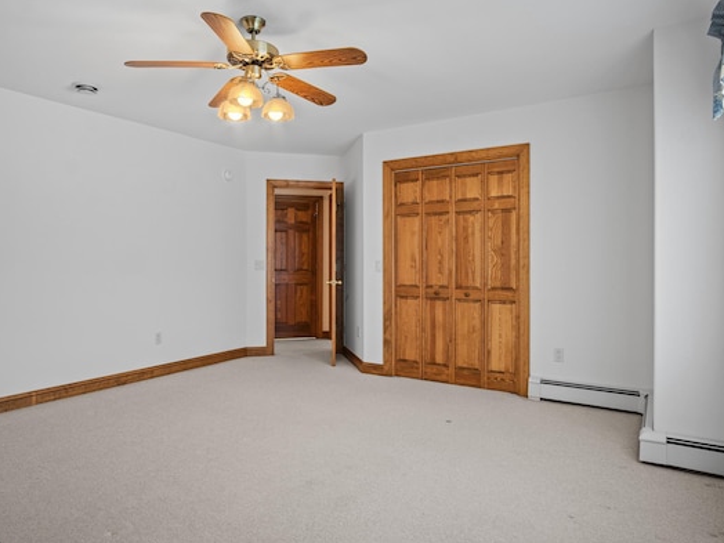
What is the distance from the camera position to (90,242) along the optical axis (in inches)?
168

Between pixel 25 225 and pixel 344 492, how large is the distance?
129 inches

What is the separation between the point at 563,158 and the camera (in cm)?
414

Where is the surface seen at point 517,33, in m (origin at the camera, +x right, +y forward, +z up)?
(0.91, 2.93, 1.39)

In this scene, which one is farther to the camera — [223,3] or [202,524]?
[223,3]

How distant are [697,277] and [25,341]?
464cm

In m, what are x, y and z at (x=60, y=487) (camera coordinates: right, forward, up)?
(-1.49, 2.36, -1.07)

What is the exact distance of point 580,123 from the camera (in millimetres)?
4059

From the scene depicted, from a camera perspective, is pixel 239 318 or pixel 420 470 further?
pixel 239 318

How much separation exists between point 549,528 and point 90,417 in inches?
121

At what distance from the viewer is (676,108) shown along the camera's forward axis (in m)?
2.76

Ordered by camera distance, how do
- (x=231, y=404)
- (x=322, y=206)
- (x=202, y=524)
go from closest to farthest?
1. (x=202, y=524)
2. (x=231, y=404)
3. (x=322, y=206)

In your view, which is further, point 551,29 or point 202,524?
point 551,29

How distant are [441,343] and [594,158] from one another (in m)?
2.07

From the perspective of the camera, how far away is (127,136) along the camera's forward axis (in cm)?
458

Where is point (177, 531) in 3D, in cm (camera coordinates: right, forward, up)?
(-77, 200, -108)

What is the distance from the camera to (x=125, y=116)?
4.45m

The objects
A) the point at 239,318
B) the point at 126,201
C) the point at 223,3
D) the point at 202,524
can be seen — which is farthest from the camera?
the point at 239,318

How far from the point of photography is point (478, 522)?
2.11 meters

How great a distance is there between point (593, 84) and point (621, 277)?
58.4 inches

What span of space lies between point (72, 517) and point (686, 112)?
3.64m

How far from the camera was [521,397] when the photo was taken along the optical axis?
165 inches

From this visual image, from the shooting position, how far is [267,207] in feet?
19.5
